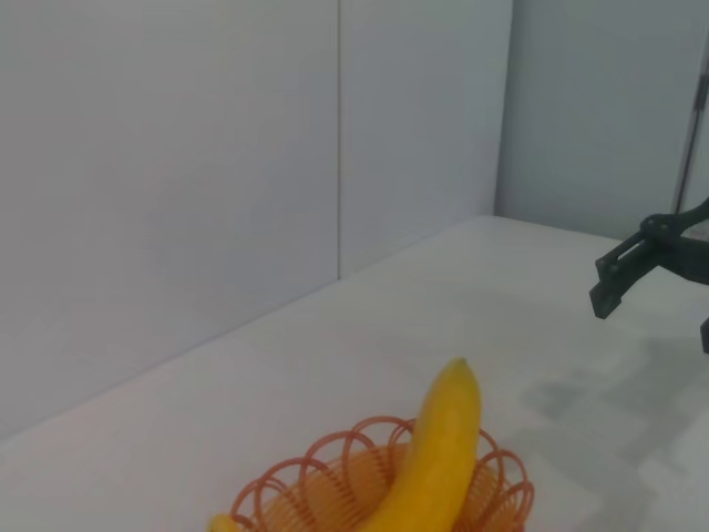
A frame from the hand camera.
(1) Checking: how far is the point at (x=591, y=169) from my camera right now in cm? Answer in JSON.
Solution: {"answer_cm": 91.5}
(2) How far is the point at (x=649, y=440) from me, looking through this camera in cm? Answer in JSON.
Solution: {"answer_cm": 47.8}
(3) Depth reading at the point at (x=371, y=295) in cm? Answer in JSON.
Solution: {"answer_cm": 71.3}
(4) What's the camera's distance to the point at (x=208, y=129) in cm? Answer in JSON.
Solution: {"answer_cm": 54.9}
